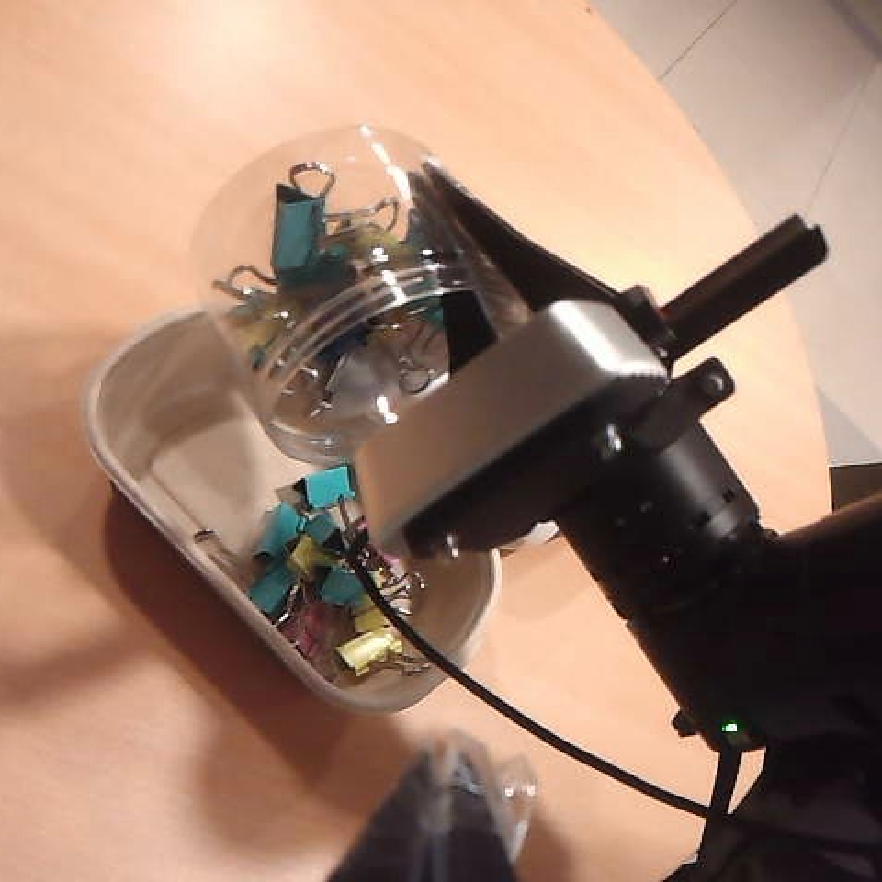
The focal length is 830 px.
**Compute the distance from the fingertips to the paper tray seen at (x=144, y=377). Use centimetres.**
29.8

